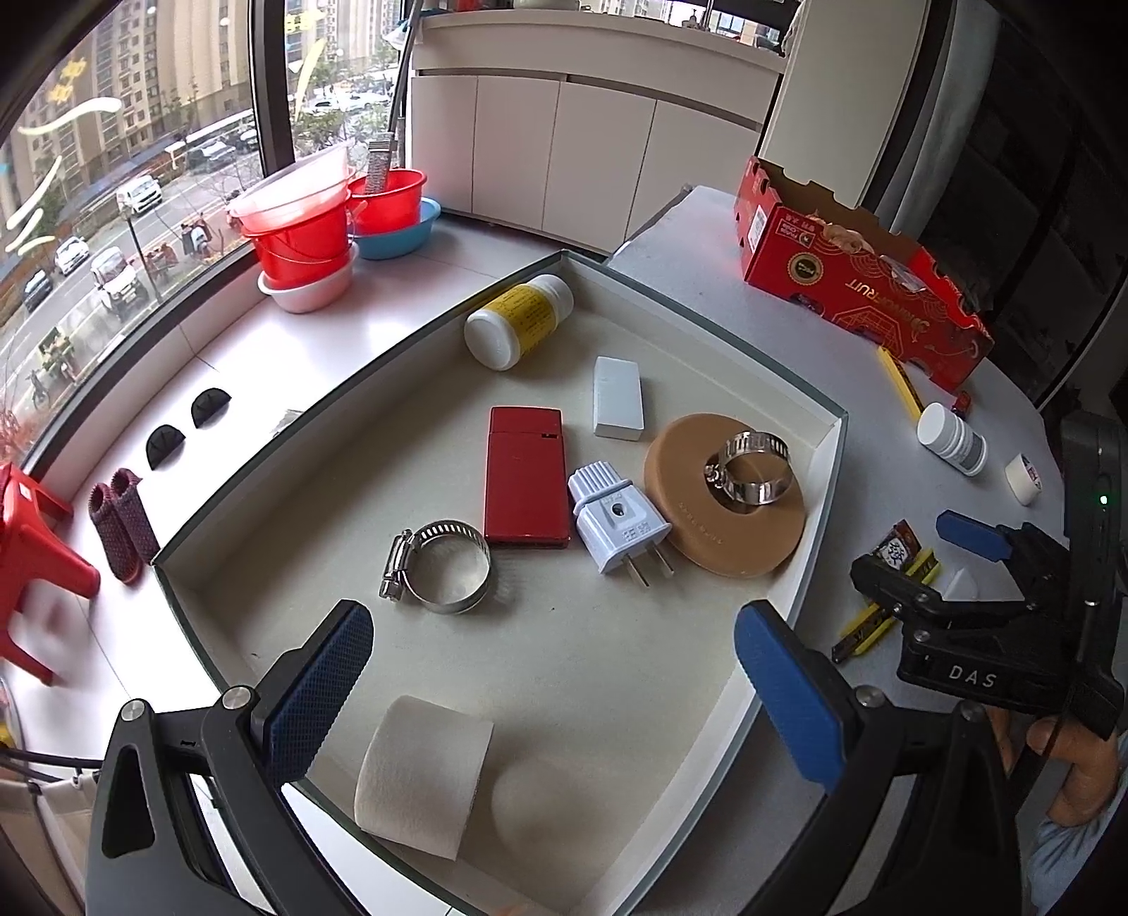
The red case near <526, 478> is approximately 33 mm in width.
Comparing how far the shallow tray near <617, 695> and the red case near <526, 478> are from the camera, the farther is the red case.
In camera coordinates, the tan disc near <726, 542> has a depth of 171 mm.
